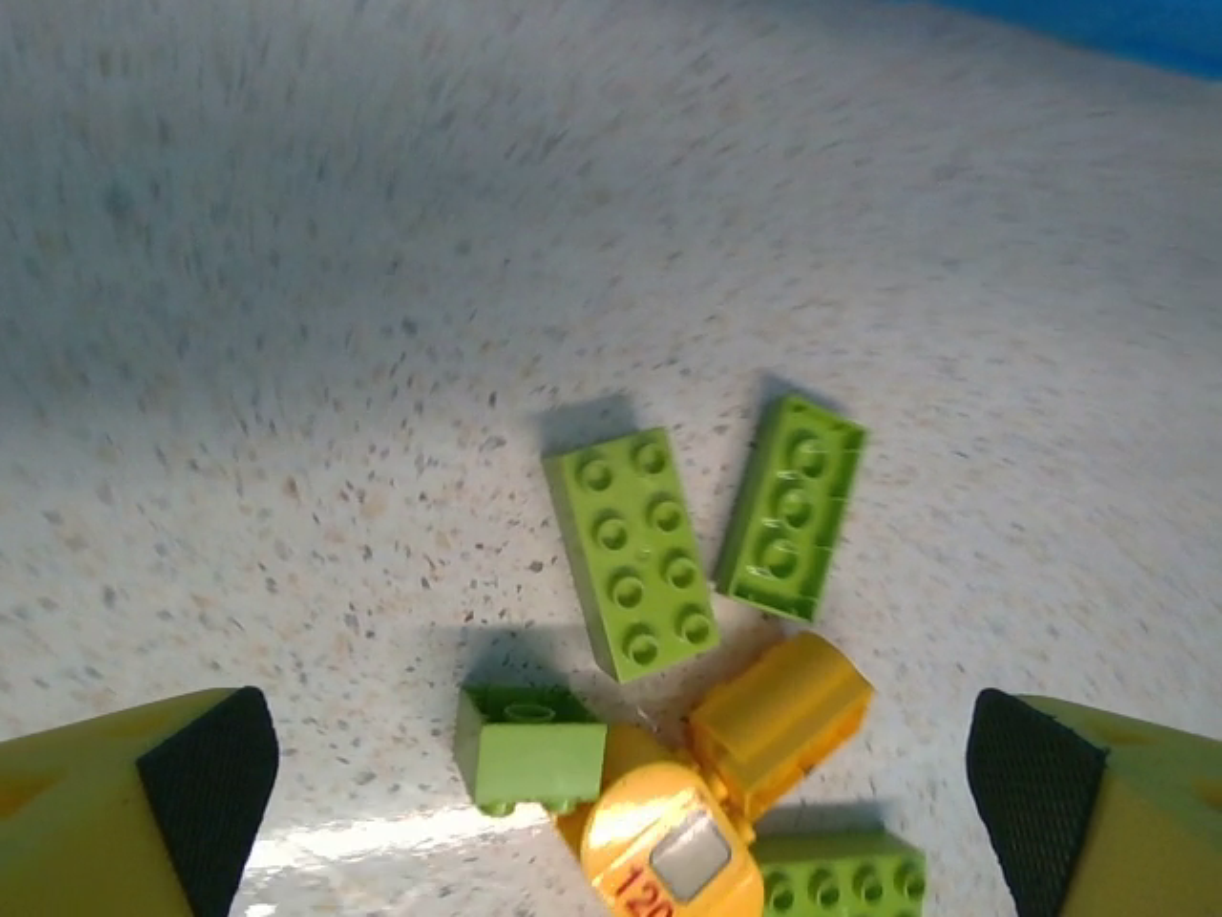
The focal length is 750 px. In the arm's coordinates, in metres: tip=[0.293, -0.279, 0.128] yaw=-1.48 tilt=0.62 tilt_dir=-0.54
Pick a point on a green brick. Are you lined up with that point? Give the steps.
Green brick: pixel (617, 495)
Spot straight below the gripper: (455, 590)
Offset right in the image ≈ 0.039 m
Offset up in the image ≈ 0.026 m
Image right, in the arm's axes = (cos(yaw), sin(yaw)) = (cos(-1.48), sin(-1.48)) = (0.091, -0.996)
Image up, in the arm's axes = (-sin(yaw), cos(yaw)) = (0.996, 0.091)
Move = offset right * image right + offset up * image up = 0.039 * (0.091, -0.996) + 0.026 * (0.996, 0.091) = (0.029, -0.036) m
Target = tip + move = (0.293, -0.279) + (0.029, -0.036) = (0.322, -0.315) m
Length of the move = sqrt(0.029^2 + (-0.036)^2) = 0.046 m
Lined up (within 0.02 m)? 0.046 >= 0.02, so no
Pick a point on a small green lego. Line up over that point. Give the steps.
Small green lego: pixel (527, 744)
Spot straight below the gripper: (455, 590)
Offset right in the image ≈ 0.012 m
Offset up in the image ≈ -0.033 m
Image right, in the arm's axes = (cos(yaw), sin(yaw)) = (cos(-1.48), sin(-1.48)) = (0.091, -0.996)
Image up, in the arm's axes = (-sin(yaw), cos(yaw)) = (0.996, 0.091)
Move = offset right * image right + offset up * image up = 0.012 * (0.091, -0.996) + (-0.033) * (0.996, 0.091) = (-0.032, -0.015) m
Target = tip + move = (0.293, -0.279) + (-0.032, -0.015) = (0.261, -0.294) m
Length of the move = sqrt((-0.032)^2 + (-0.015)^2) = 0.035 m
Lined up to begin with (within 0.02 m)? 0.035 >= 0.02, so no
